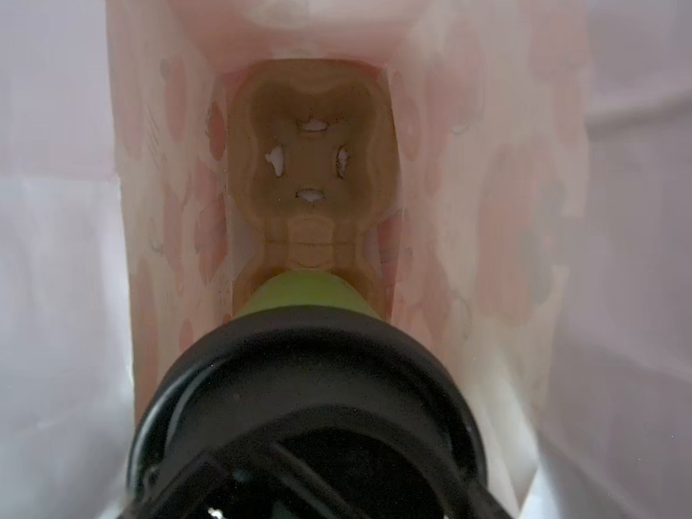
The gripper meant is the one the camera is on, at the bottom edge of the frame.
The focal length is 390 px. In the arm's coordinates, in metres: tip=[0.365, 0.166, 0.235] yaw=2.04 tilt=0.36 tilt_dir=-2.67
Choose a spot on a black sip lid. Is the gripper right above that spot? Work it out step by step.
Black sip lid: pixel (307, 372)
Spot straight below the gripper: (307, 491)
Gap right in the image ≈ 0.001 m
Gap up in the image ≈ 0.032 m
Image right, in the arm's axes = (cos(yaw), sin(yaw)) = (cos(2.04), sin(2.04)) = (-0.452, 0.892)
Image up, in the arm's axes = (-sin(yaw), cos(yaw)) = (-0.892, -0.452)
Move = gap right × image right + gap up × image up = 0.001 × (-0.452, 0.892) + 0.032 × (-0.892, -0.452) = (-0.029, -0.014) m
Goal = tip + move = (0.365, 0.166) + (-0.029, -0.014) = (0.336, 0.152) m
Length of the move = √((-0.029)² + (-0.014)²) = 0.032 m
Lined up (within 0.02 m)? 0.032 ≥ 0.02, so no
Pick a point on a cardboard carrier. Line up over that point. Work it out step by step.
Cardboard carrier: pixel (313, 143)
Spot straight below the gripper: (307, 491)
Gap right in the image ≈ 0.004 m
Gap up in the image ≈ 0.114 m
Image right, in the arm's axes = (cos(yaw), sin(yaw)) = (cos(2.04), sin(2.04)) = (-0.452, 0.892)
Image up, in the arm's axes = (-sin(yaw), cos(yaw)) = (-0.892, -0.452)
Move = gap right × image right + gap up × image up = 0.004 × (-0.452, 0.892) + 0.114 × (-0.892, -0.452) = (-0.103, -0.048) m
Goal = tip + move = (0.365, 0.166) + (-0.103, -0.048) = (0.262, 0.118) m
Length of the move = √((-0.103)² + (-0.048)²) = 0.114 m
Lined up before moving (within 0.02 m)? 0.114 ≥ 0.02, so no
